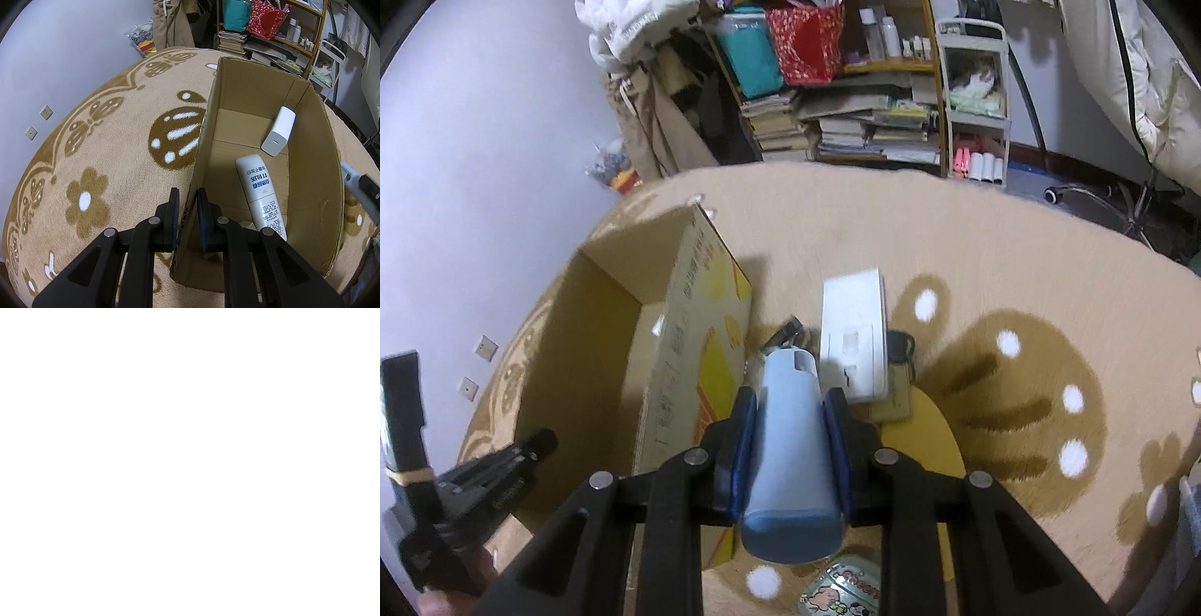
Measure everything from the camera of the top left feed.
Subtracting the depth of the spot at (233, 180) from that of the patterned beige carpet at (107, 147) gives four centimetres.
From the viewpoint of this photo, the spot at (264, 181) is seventeen centimetres away.
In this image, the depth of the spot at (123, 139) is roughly twenty-four centimetres.
